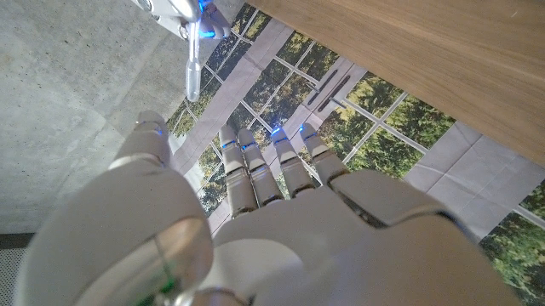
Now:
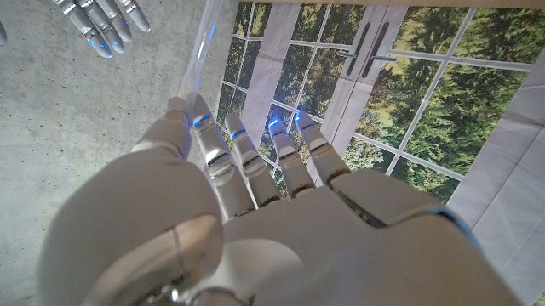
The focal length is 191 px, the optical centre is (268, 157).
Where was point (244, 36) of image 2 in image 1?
[239, 34]
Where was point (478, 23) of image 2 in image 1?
[405, 105]
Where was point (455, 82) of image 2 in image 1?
[379, 143]
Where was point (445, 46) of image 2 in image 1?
[381, 112]
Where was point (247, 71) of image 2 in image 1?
[229, 65]
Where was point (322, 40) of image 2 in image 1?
[299, 67]
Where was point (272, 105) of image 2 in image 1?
[240, 105]
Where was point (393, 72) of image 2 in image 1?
[341, 117]
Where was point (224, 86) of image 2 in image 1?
[204, 69]
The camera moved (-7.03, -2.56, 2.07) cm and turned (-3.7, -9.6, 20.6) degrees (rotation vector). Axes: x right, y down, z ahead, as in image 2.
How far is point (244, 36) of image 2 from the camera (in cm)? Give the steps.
Match in image 1: (239, 34)
Lens distortion: small, but non-square pixels can throw off triangulation
Depth ≈ 83.2 cm
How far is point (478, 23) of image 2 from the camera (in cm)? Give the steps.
Match in image 1: (405, 105)
Lens distortion: small, but non-square pixels can throw off triangulation
Depth ≈ 36.4 cm
